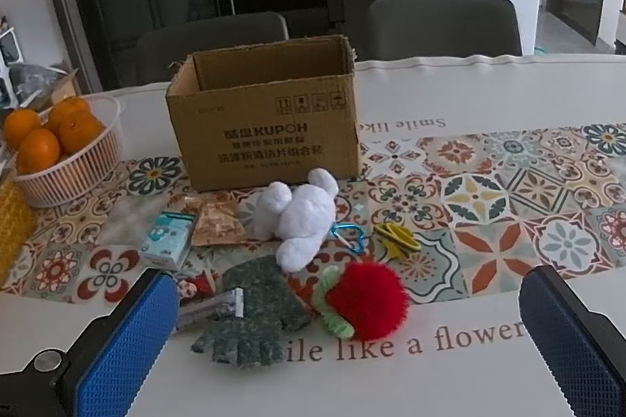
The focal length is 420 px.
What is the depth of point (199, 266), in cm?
45.1
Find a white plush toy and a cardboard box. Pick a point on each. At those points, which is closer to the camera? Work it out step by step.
White plush toy: pixel (298, 217), depth ~ 44.1 cm
Cardboard box: pixel (257, 113), depth ~ 49.0 cm
Comparison: 44.1 < 49.0
Closer: white plush toy
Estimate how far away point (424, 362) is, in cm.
34.2
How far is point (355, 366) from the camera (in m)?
0.34
